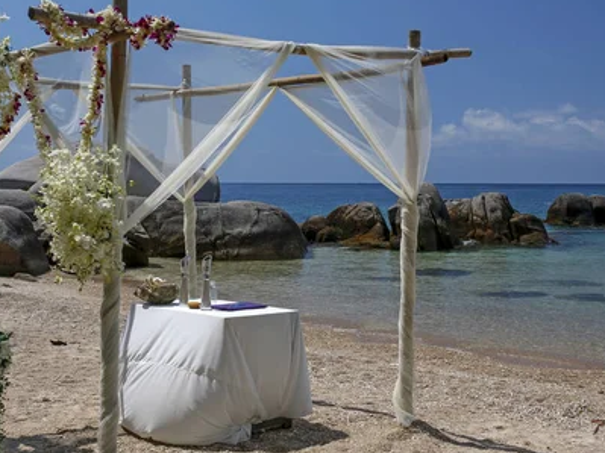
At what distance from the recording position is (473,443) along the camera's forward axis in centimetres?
596

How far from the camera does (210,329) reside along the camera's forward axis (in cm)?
554

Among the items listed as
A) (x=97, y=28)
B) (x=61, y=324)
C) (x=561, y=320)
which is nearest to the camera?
(x=97, y=28)

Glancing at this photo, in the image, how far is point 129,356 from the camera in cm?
594

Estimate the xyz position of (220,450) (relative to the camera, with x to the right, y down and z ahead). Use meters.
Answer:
(-0.54, 1.48, 5.55)

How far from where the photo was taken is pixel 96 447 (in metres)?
5.58

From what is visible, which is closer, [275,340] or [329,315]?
[275,340]

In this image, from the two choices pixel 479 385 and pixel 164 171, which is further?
pixel 479 385

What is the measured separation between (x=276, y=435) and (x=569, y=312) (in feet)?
31.4

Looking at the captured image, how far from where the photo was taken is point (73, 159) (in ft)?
13.7

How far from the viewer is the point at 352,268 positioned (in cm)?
2005

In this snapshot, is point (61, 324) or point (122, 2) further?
point (61, 324)

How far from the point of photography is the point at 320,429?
616 centimetres

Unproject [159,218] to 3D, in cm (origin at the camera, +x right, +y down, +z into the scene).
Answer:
(-356, -19, 2104)

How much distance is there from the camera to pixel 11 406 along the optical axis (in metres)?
6.52

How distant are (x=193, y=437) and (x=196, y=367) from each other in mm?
466

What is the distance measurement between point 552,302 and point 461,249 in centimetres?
1023

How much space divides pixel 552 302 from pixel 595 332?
3.08 metres

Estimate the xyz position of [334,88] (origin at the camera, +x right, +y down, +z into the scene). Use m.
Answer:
(0.22, -0.96, 5.89)

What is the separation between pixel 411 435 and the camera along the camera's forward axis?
19.7 feet

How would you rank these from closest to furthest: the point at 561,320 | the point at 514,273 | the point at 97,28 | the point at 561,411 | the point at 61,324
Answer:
1. the point at 97,28
2. the point at 561,411
3. the point at 61,324
4. the point at 561,320
5. the point at 514,273

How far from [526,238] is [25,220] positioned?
17.5 metres

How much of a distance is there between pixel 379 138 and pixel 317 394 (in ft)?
8.14
